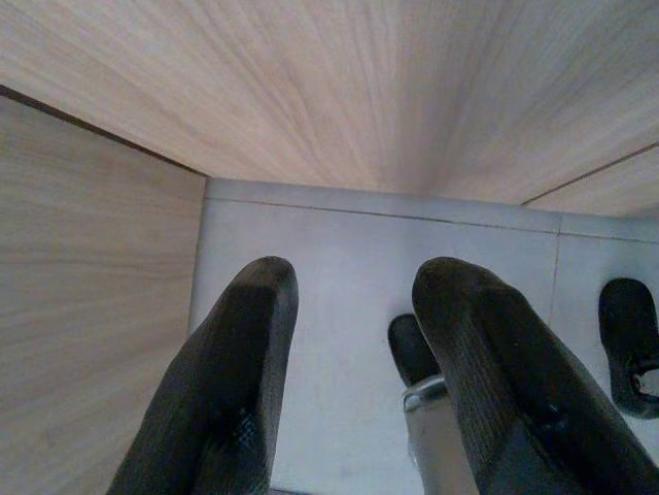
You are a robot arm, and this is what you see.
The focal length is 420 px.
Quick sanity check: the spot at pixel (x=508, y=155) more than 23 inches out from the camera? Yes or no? no
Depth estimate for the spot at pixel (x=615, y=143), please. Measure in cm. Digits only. 28
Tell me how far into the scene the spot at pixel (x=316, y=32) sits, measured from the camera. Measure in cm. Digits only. 18
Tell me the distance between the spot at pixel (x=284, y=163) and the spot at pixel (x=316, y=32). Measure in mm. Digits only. 312
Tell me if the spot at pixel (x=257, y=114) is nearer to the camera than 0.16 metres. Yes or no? no
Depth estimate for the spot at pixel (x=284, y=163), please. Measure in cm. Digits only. 49
